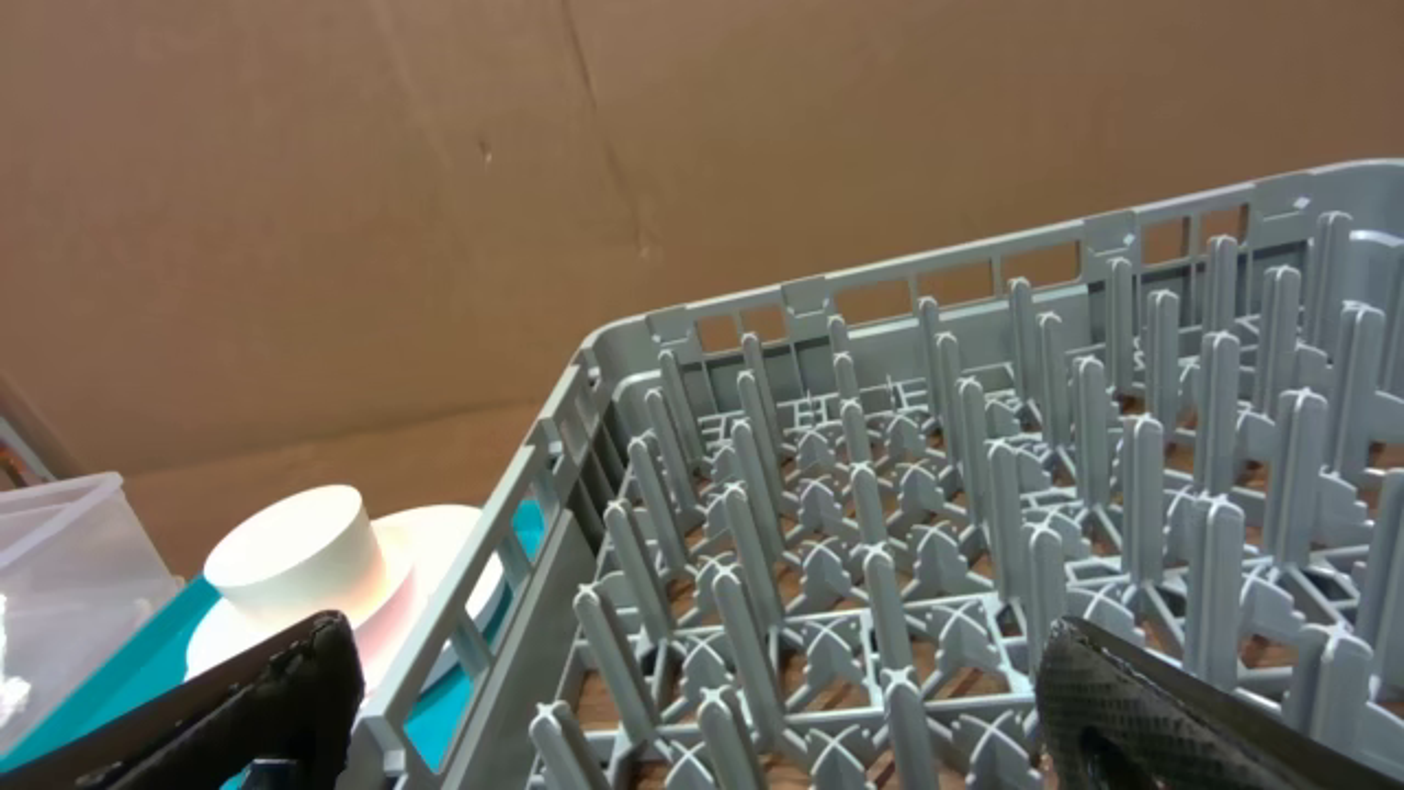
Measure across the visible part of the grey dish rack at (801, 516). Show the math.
Real span ≈ 41.4 cm
Edge pixels: (494, 495), (1387, 468)
Span in pixels = √((1387 - 494)² + (495 - 468)²) = 893 px
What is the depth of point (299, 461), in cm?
71.8
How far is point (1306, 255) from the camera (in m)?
0.43
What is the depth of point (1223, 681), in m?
0.24
